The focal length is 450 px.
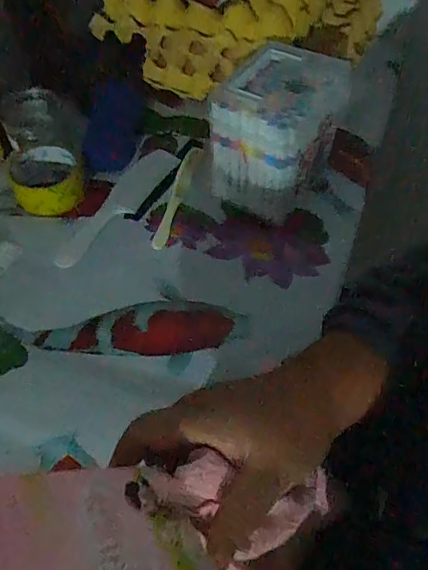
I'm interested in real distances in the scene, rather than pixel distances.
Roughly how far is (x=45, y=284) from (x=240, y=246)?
0.758ft

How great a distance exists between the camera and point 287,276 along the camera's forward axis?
533 mm

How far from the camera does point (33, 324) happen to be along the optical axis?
485mm

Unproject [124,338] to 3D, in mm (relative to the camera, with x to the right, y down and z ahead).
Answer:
(-94, 56, 476)

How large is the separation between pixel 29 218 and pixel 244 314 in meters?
0.299

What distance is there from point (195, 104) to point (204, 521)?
0.637 meters

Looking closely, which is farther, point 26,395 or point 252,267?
point 252,267

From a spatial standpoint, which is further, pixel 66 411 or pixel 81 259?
pixel 81 259

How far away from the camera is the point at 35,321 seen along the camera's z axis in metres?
0.487

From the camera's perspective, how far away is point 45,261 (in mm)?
535

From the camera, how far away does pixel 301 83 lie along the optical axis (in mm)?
492

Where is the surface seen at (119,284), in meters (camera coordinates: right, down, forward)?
(-0.108, 0.000, 0.517)

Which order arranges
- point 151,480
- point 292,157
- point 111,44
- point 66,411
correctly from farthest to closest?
point 111,44 > point 292,157 > point 66,411 > point 151,480

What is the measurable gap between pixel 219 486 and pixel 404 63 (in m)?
0.513

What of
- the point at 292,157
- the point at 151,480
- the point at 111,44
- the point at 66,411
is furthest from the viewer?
the point at 111,44

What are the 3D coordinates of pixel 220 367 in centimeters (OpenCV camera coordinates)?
(0.6, 8.3, 45.2)

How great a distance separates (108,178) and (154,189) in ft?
0.241

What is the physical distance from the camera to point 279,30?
599mm

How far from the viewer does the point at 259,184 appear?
0.534 metres

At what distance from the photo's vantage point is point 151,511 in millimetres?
244

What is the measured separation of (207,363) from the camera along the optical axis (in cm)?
45.5

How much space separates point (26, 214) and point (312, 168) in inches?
14.01
